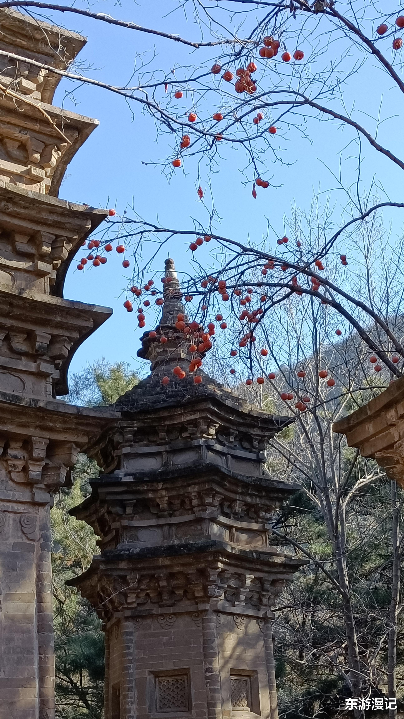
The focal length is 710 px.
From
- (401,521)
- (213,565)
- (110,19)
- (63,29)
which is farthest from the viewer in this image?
(401,521)

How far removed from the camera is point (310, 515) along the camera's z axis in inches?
801

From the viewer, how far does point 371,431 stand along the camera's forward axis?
4695 millimetres

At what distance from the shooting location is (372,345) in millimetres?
5355

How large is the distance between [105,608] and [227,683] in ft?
7.93

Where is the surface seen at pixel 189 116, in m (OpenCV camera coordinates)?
(-0.10, -2.01, 5.91)

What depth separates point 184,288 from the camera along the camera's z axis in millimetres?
6074

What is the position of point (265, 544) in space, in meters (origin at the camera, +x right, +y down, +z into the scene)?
(1.18, 3.43, 13.23)

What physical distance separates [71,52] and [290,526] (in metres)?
14.5

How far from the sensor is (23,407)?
299 inches

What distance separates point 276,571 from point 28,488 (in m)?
6.38

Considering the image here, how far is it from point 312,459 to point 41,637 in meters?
9.93

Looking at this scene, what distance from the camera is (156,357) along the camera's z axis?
14.7 metres

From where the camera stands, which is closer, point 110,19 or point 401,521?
point 110,19

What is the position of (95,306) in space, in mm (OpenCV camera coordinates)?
(-1240, -609, 8273)

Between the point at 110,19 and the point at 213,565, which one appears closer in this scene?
the point at 110,19

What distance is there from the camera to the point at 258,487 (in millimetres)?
13086

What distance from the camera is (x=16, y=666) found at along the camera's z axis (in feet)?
23.0

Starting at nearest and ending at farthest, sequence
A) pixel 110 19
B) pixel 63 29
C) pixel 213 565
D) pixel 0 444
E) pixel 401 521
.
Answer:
pixel 110 19 < pixel 0 444 < pixel 63 29 < pixel 213 565 < pixel 401 521

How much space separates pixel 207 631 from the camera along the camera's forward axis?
37.8 feet

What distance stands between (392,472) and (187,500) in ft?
26.3

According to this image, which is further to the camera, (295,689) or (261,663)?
(295,689)

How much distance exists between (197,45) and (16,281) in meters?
4.04
